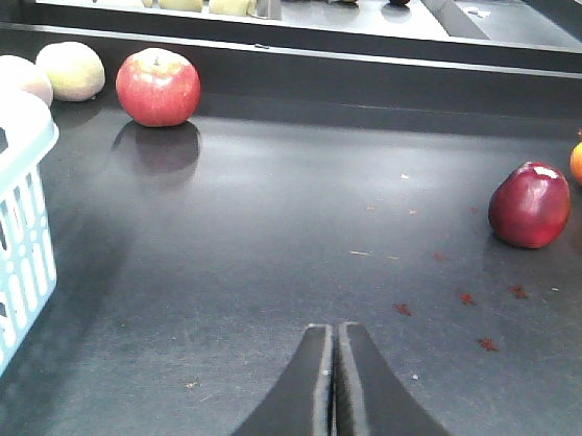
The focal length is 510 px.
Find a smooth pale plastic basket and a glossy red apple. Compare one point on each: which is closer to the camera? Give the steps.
Smooth pale plastic basket: pixel (21, 240), depth ≈ 35.3 cm
Glossy red apple: pixel (158, 86), depth ≈ 63.2 cm
Compare the depths: 35.3 < 63.2
Closer to the camera: smooth pale plastic basket
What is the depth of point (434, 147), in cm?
72.7
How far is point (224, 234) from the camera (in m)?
0.518
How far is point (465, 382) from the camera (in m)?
0.402
